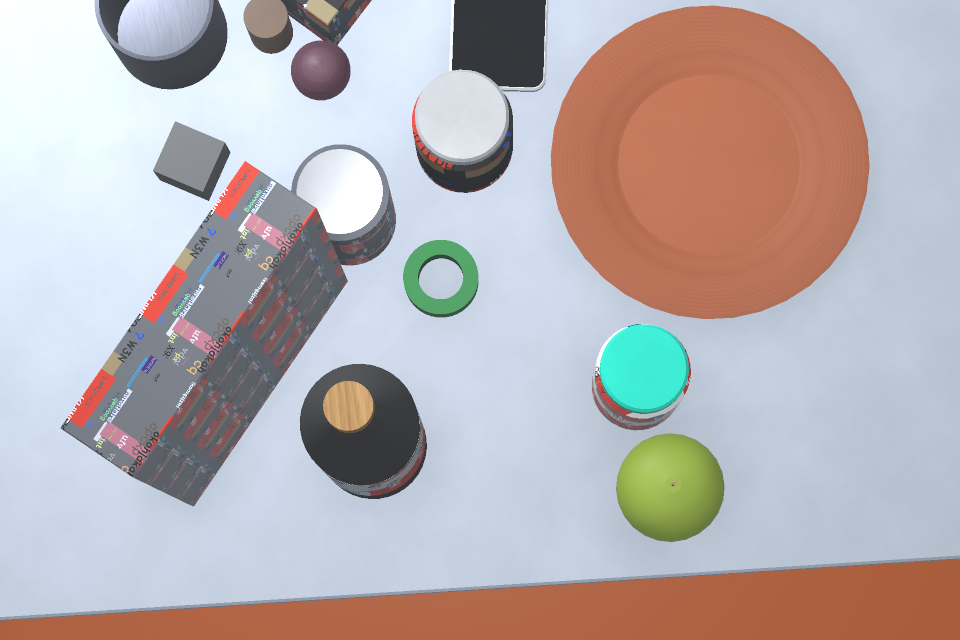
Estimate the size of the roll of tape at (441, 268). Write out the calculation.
True size ≈ 5.5 cm
Opposite edges: (441, 240), (441, 317)
Size in pixels = 317 − 240 = 77 px
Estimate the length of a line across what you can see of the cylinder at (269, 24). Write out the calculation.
True size ≈ 3.0 cm
Opposite edges: (248, 31), (289, 18)
Size in pixels = √((289 − 248)² + (31 − 18)²) = 43 px
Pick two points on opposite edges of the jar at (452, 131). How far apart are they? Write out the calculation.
True size ≈ 6.7 cm
Opposite edges: (413, 131), (512, 131)
Size in pixels = 512 − 413 = 99 px
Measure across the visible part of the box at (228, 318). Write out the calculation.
True size ≈ 19.3 cm
Opposite edges: (124, 470), (307, 203)
Size in pixels = √((307 − 124)² + (470 − 203)²) = 324 px
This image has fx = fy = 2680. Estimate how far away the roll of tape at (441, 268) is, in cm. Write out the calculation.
Distance = focal length × true size ÷ size in pixels = 2680 × 5.5 ÷ 77 = 191.4 cm
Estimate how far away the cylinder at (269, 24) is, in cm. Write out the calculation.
Distance = focal length × true size ÷ size in pixels = 2680 × 3.0 ÷ 43 = 187.0 cm
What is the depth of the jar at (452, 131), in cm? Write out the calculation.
Distance = focal length × true size ÷ size in pixels = 2680 × 6.7 ÷ 99 = 181.4 cm
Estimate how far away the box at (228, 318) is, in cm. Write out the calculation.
Distance = focal length × true size ÷ size in pixels = 2680 × 19.3 ÷ 324 = 159.6 cm
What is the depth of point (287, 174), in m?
1.93
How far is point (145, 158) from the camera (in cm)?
193.0
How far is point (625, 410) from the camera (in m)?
1.80
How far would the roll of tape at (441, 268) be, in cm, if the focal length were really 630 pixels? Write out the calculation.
Distance = focal length × true size ÷ size in pixels = 630 × 5.5 ÷ 77 = 45.0 cm
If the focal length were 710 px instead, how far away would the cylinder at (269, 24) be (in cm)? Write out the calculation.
Distance = focal length × true size ÷ size in pixels = 710 × 3.0 ÷ 43 = 49.5 cm
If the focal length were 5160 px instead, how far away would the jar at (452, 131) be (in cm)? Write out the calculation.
Distance = focal length × true size ÷ size in pixels = 5160 × 6.7 ÷ 99 = 349.2 cm
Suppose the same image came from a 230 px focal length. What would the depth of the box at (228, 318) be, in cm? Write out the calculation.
Distance = focal length × true size ÷ size in pixels = 230 × 19.3 ÷ 324 = 13.7 cm
